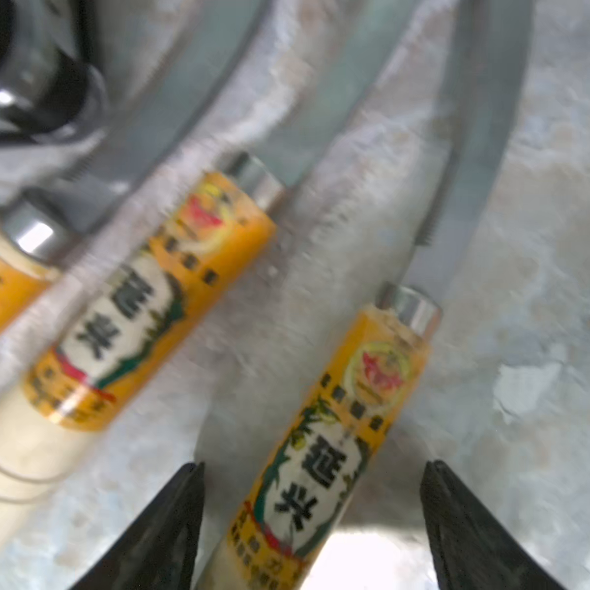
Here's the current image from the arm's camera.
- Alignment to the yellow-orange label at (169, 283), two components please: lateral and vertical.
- 3.2cm to the left, then 5.5cm up
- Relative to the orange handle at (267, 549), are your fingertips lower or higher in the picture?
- higher
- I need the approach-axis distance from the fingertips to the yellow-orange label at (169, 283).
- 0.6cm
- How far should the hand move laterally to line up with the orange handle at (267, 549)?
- 1.0cm to the left
